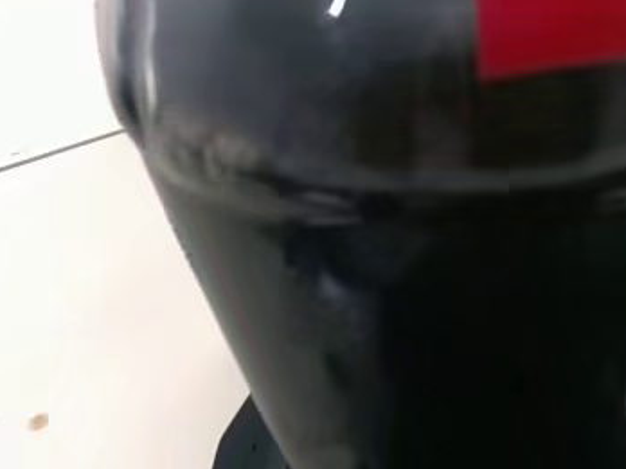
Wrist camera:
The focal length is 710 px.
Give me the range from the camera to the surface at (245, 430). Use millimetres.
73 millimetres
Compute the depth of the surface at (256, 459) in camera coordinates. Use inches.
2.7 inches
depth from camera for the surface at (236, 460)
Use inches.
2.7 inches
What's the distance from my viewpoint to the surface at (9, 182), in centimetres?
23.7 centimetres
